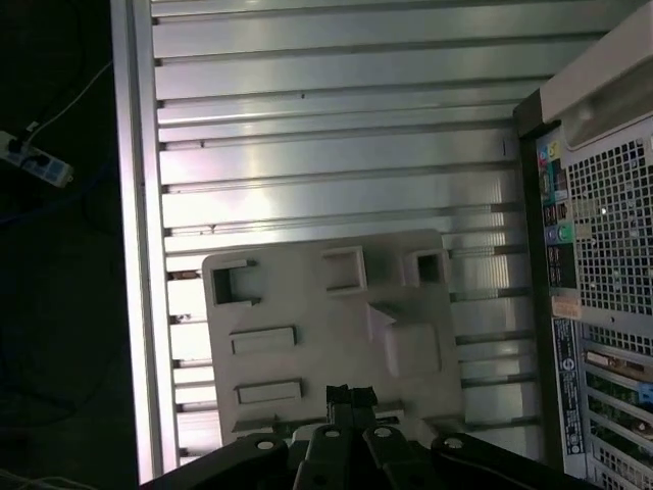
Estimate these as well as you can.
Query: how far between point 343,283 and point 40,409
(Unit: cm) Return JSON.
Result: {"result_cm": 123.3}
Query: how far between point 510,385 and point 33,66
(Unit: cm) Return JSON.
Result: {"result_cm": 149.0}
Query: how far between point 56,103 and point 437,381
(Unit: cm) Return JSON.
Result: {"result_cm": 134.5}
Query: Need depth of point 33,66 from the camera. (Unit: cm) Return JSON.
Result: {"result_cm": 119.1}
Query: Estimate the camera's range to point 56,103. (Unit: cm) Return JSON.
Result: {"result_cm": 118.8}
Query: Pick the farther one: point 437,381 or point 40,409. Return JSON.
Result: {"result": "point 40,409"}
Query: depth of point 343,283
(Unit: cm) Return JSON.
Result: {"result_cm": 35.9}
